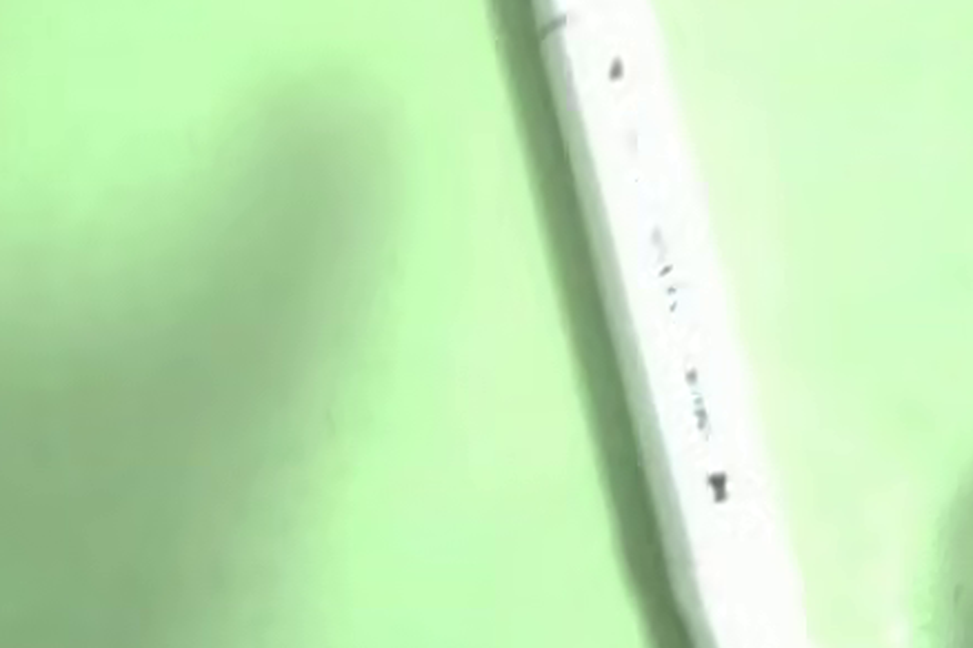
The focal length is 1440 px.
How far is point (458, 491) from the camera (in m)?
0.212
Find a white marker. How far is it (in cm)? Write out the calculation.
Pixel: (665, 291)
Opposite edges: (612, 324), (726, 295)
Span in pixels = √((726 - 612)² + (324 - 295)²) = 118 px
True span ≈ 1.7 cm
Distance = focal length × true span / span in pixels = 1440 × 1.7 / 118 = 20.7 cm
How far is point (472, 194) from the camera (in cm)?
22.2
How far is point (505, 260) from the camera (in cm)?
22.0
